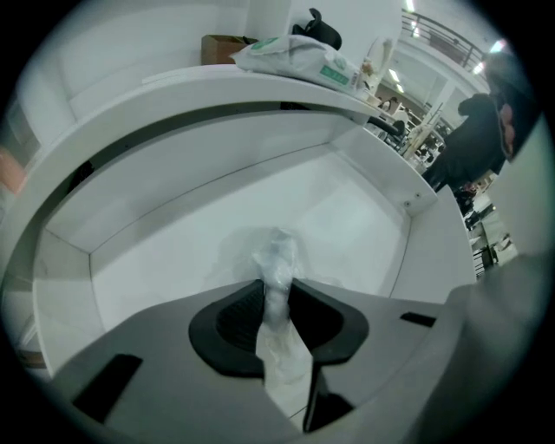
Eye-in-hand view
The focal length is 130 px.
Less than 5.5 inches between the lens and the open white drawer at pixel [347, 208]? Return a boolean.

false

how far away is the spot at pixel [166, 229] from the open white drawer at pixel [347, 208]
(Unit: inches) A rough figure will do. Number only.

10

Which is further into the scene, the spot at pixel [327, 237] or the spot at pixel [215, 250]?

spot at pixel [327, 237]

